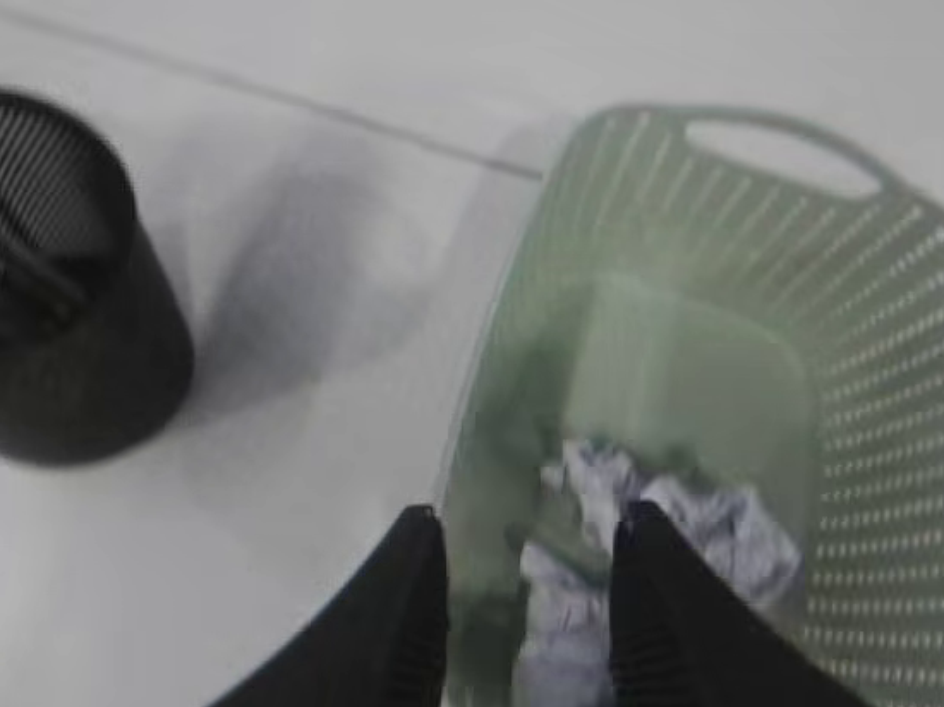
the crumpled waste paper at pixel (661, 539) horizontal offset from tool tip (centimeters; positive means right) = 1.6
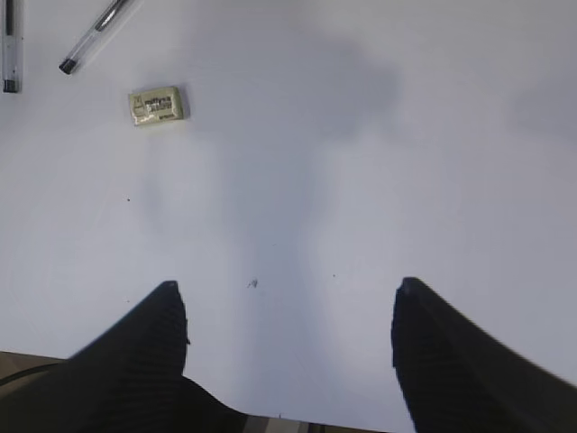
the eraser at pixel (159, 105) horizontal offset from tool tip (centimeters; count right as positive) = -8.1
